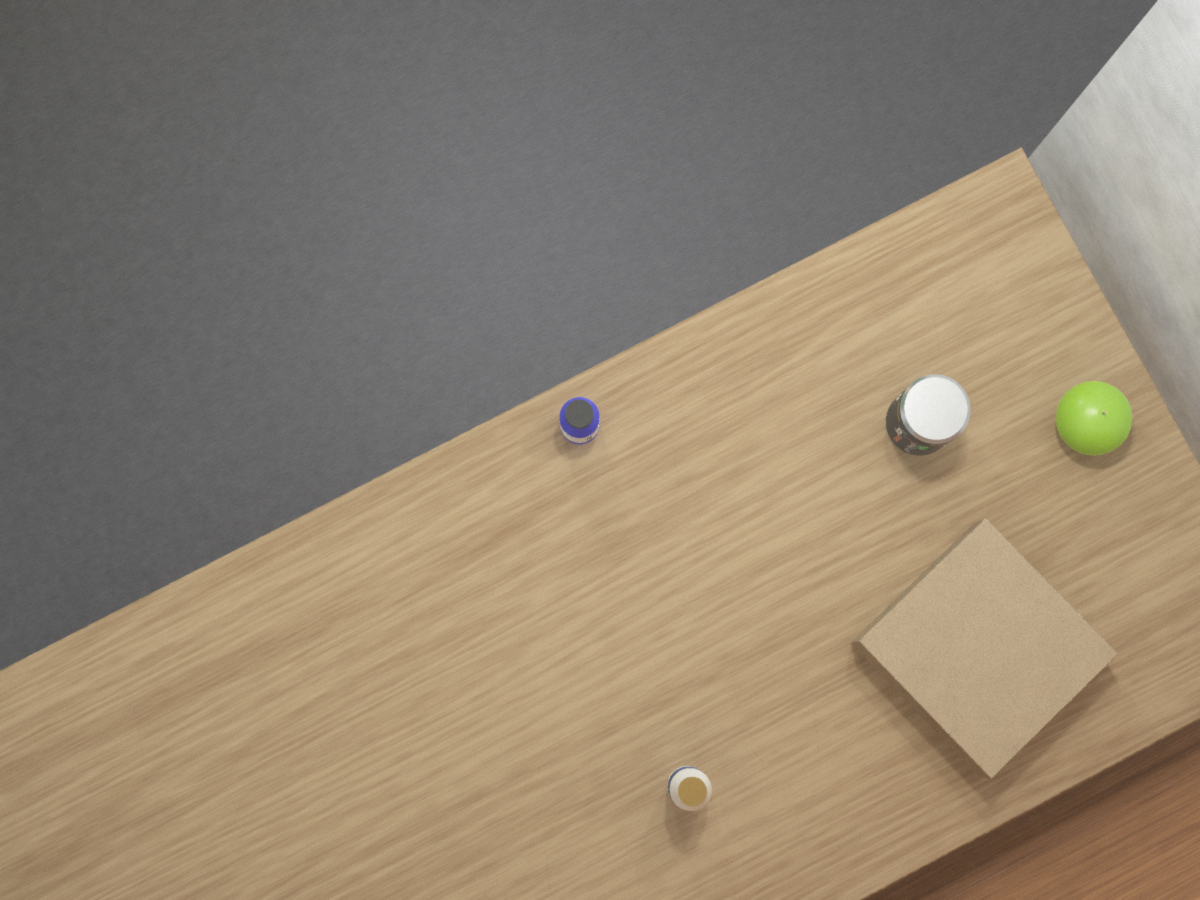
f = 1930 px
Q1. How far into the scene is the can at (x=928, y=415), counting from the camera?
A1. 2.03 meters

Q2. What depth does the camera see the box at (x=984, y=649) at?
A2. 2.04 meters

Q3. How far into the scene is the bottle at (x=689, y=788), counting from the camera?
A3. 1.98 meters

